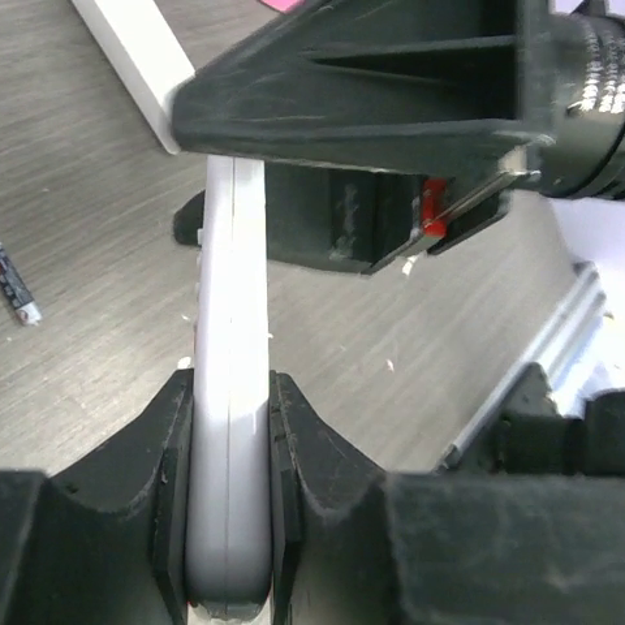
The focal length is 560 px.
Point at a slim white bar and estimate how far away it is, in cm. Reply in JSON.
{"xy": [133, 33], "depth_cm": 30.3}
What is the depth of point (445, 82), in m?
0.14
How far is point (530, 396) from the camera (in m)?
0.54
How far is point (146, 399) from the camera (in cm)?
30.8
